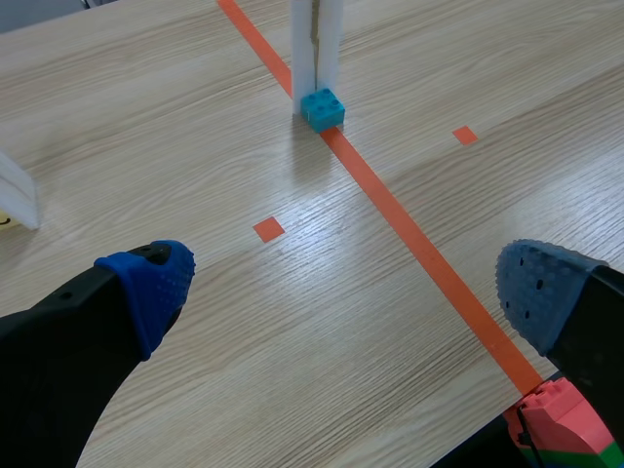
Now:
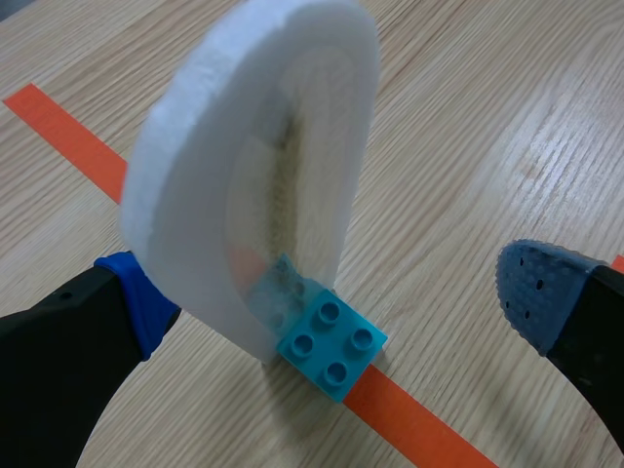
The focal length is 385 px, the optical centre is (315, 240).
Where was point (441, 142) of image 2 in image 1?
[404, 51]
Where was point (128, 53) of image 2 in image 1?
out of view
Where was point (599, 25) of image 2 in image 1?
[512, 27]
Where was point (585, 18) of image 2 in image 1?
[508, 22]
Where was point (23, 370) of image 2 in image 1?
on the gripper
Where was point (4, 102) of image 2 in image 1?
out of view
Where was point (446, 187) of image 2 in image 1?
[397, 67]
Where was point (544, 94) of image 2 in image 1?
[466, 46]
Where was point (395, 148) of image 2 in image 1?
[381, 47]
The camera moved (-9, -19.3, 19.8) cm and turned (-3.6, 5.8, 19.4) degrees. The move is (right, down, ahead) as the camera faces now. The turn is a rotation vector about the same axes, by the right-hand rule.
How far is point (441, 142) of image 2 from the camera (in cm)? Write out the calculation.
Match in image 1: (404, 51)
Lens distortion: small
Corrected for the turn = (404, 51) rotated by (3.6, -5.8, -19.4) degrees = (294, 9)
Parallax in x = 294 - 441 = -147 px
Pixels from centre = 294 - 315 = -21 px
Depth = (focal length * move right - pixels from centre * move ahead) / parallax = (385 * (-9) - (-21) * 19.8) / (-147) = (-3465 - (-415.8)) / (-147) = -3049.2 / (-147) = 20.7 cm
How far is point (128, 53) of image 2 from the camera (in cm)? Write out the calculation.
Match in image 1: out of view, so can't triangulate
Depth ≈ 24.4 cm
